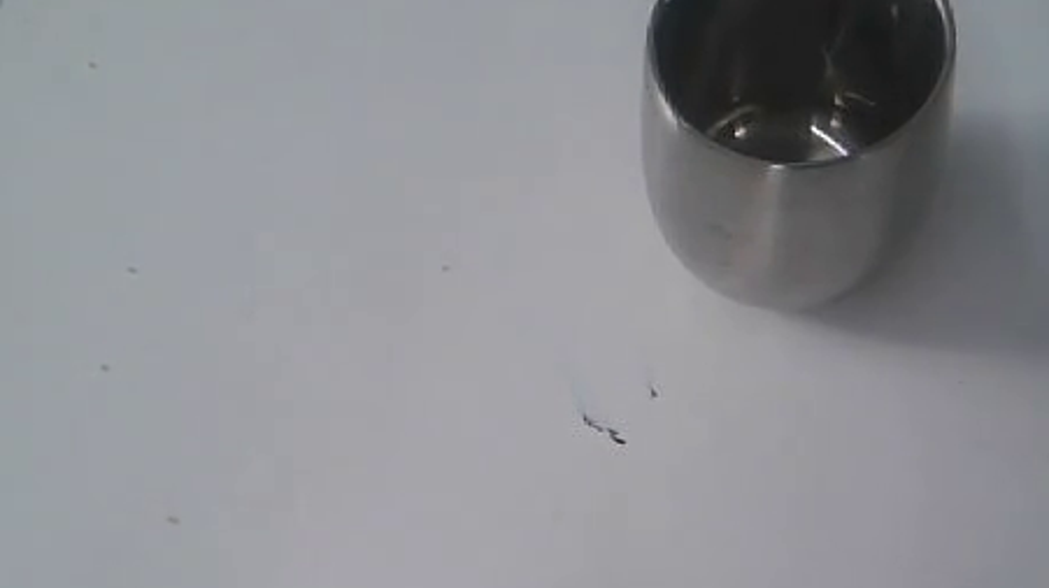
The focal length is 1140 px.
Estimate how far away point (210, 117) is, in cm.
36.4
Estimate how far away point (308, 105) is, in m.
0.362
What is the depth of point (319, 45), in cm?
37.2
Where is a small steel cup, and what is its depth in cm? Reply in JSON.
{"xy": [801, 49], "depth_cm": 29.8}
